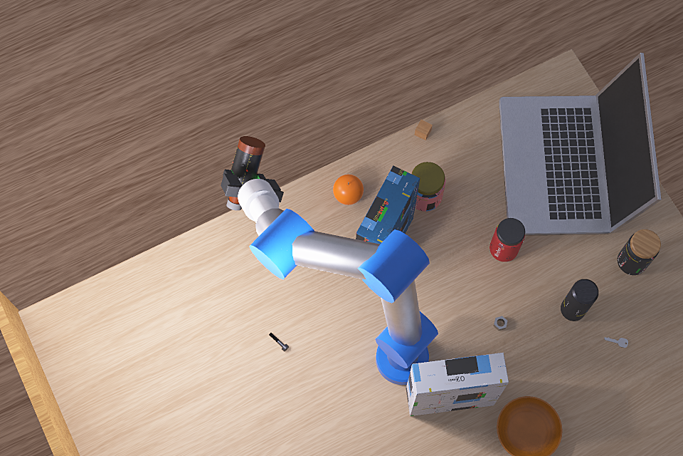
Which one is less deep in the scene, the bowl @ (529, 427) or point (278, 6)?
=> The bowl @ (529, 427)
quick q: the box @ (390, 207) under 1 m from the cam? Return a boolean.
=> False
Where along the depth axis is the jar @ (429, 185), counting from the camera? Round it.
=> 2.3 m
